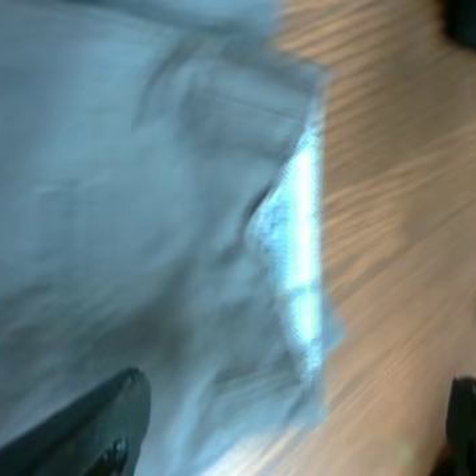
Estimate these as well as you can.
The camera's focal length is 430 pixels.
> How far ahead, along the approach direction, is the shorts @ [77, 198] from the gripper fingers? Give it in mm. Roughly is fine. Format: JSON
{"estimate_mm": 126}
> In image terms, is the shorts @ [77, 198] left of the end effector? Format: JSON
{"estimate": true}
